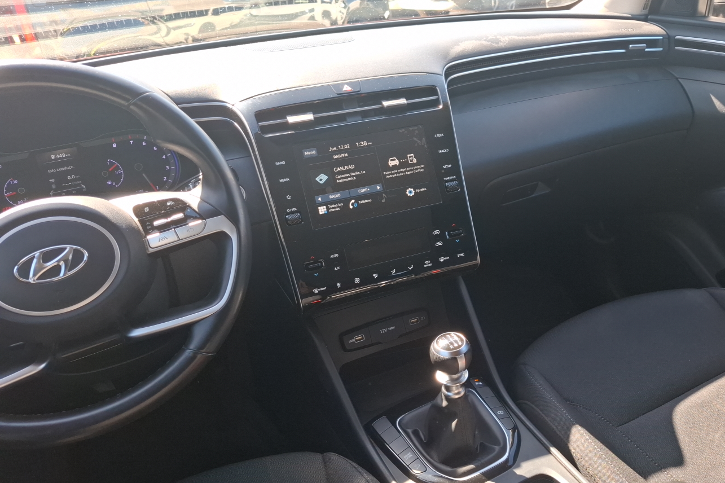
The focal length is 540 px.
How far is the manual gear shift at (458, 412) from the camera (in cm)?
58.5
